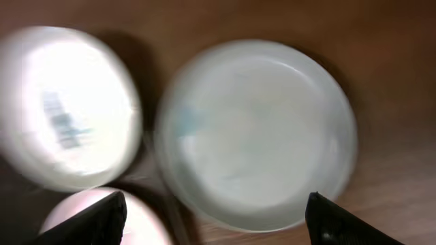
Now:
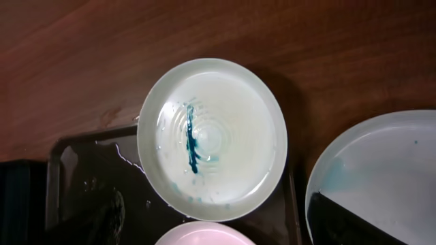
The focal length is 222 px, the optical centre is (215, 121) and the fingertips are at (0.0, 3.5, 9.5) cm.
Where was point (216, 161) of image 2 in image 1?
[85, 132]
